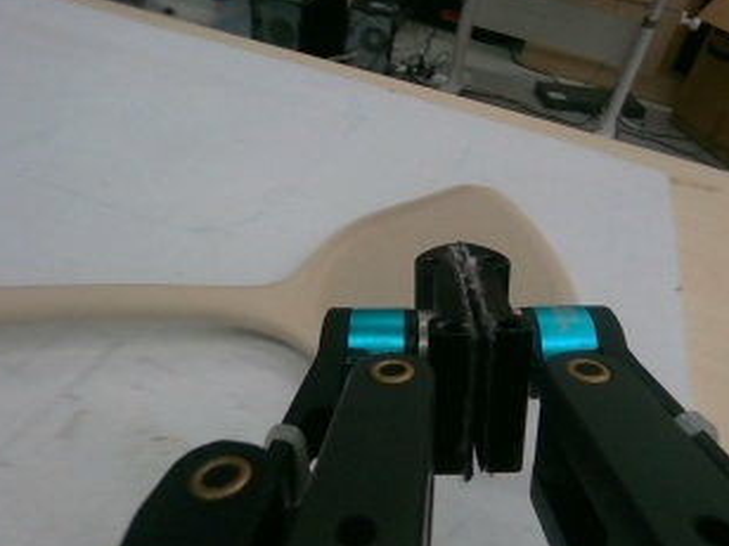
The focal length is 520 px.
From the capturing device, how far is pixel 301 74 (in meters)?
0.369

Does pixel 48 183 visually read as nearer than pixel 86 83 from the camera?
Yes

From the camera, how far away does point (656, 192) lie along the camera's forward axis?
29.2 centimetres

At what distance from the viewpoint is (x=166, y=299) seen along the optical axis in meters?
0.196

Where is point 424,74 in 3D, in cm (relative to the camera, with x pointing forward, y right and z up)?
(207.9, 24.9, 81.2)

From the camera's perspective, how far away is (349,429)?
0.202ft

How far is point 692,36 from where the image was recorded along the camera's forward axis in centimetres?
192.4

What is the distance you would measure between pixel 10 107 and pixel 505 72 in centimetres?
230.6

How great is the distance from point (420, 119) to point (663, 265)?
174 mm

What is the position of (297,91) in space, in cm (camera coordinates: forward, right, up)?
(34.8, -4.5, 12.2)

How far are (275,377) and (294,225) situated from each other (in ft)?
0.277

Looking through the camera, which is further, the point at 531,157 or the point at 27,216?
the point at 531,157

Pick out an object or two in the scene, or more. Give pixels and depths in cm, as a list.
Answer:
- wooden spatula (259, 291): 20.1 cm

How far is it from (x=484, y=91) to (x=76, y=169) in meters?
2.061

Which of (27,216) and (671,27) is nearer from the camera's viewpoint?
(27,216)

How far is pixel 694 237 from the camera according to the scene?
0.288 m

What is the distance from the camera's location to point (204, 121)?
0.304 m

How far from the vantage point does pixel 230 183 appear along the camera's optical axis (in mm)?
258
